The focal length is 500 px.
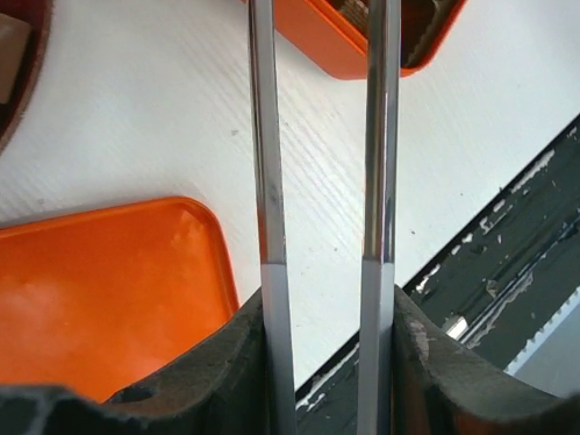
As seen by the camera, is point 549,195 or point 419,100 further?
point 549,195

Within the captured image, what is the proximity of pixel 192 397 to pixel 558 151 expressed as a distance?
1.205 ft

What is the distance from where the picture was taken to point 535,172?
0.36 m

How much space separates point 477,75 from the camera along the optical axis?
32.7 centimetres

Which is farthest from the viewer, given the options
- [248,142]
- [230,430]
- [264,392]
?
[248,142]

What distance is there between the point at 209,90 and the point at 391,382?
0.677 ft

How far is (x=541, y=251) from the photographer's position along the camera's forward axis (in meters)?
0.37

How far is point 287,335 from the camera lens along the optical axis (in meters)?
0.11

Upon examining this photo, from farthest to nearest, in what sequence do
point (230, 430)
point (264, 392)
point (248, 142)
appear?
point (248, 142), point (264, 392), point (230, 430)

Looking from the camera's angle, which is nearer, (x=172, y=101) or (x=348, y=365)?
(x=172, y=101)

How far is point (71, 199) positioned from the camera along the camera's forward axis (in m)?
0.26

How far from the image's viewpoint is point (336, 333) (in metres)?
0.33

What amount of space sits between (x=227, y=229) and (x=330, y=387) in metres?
0.13

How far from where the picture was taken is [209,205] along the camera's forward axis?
0.29 metres

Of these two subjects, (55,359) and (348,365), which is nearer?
(55,359)

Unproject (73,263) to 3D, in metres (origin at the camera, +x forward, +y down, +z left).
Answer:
(0.266, 0.024, 0.109)

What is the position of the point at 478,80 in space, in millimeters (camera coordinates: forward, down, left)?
(327, -91, -126)

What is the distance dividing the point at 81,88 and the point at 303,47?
114 millimetres

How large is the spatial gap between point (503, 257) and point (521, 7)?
175 millimetres

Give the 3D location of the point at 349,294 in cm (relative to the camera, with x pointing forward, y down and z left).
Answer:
(32.5, 5.0, -3.9)

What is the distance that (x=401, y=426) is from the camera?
99 mm

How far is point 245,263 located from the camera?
299mm

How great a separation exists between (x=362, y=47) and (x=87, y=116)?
0.14 m
